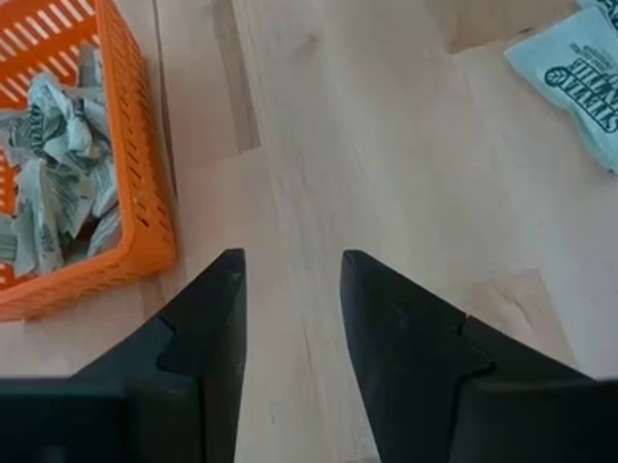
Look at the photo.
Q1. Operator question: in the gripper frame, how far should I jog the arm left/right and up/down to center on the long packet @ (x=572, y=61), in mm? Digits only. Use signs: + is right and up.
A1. 109, 33

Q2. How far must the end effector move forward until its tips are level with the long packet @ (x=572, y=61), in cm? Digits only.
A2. 9.6

